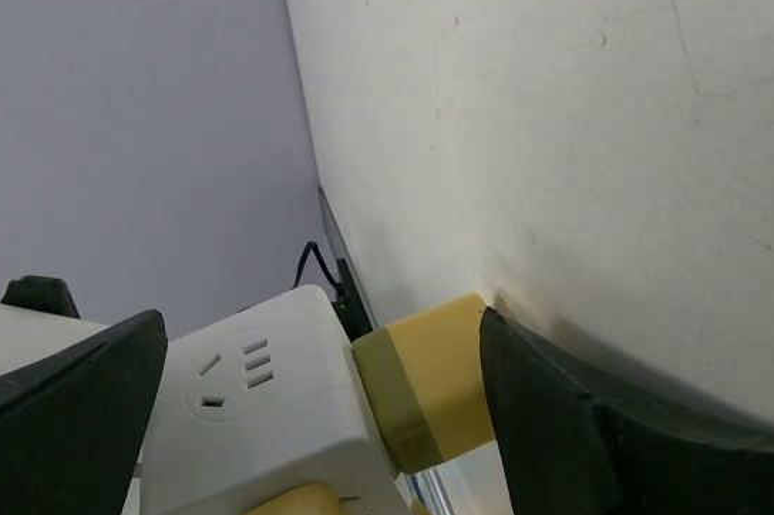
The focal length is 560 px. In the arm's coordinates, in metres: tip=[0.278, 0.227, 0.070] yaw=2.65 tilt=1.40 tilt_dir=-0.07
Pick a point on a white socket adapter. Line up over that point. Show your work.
White socket adapter: pixel (262, 413)
Spot straight below the gripper: (527, 283)
Error right in the image ≈ 0.021 m, after correcting for the viewing angle (in raw pixels, the point is left of the landing spot)
Error up in the image ≈ -0.001 m
Image right, in the arm's axes = (cos(yaw), sin(yaw)) = (cos(2.65), sin(2.65)) = (-0.882, 0.472)
Image up, in the arm's axes = (-sin(yaw), cos(yaw)) = (-0.472, -0.882)
Move = error right × image right + error up × image up = 0.021 × (-0.882, 0.472) + (-0.001) × (-0.472, -0.882) = (-0.018, 0.011) m
New position = tip + move = (0.278, 0.227) + (-0.018, 0.011) = (0.260, 0.238) m
Distance to move = √((-0.018)² + 0.011²) = 0.021 m
Lined up already (within 0.02 m)? 0.021 ≥ 0.02, so no
